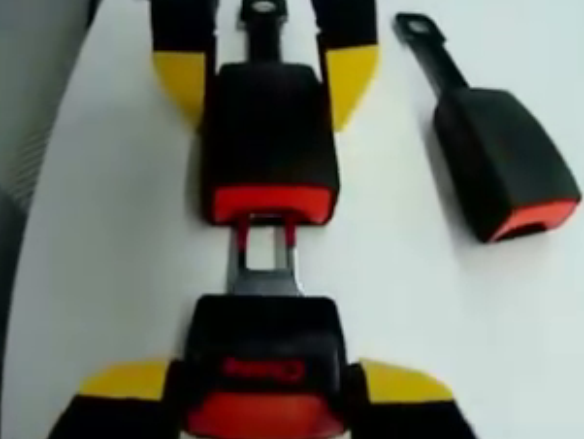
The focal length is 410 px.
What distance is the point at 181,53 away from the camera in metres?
0.140

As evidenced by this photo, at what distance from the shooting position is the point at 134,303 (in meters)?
0.142

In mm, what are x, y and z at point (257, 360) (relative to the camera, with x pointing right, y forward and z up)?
(-9, 112, -40)

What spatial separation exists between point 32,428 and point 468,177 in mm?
200

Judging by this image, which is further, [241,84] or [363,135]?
[363,135]

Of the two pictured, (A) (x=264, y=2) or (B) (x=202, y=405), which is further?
(A) (x=264, y=2)

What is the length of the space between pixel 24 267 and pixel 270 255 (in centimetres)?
10.2

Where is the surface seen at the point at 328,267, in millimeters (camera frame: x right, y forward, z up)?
(14, 157, -18)

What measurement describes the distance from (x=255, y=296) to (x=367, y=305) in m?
0.046

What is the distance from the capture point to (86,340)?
0.133 meters

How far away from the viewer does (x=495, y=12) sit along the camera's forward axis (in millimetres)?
258

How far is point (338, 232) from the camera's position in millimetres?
164

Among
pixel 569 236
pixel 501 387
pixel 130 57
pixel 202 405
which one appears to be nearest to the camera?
pixel 202 405

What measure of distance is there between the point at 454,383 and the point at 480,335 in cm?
2.3

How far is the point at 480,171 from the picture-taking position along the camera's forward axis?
0.157m

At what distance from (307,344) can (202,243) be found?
62 mm

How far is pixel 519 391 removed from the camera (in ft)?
0.451

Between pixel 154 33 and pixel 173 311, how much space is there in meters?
0.102

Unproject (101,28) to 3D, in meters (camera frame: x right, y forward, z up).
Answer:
(-0.115, 0.211, 0.116)

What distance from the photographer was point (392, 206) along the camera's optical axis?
171mm

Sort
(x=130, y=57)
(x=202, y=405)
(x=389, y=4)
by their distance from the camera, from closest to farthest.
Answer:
(x=202, y=405) < (x=130, y=57) < (x=389, y=4)

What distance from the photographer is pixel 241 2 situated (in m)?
0.218

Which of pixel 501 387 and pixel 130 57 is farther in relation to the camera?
pixel 130 57
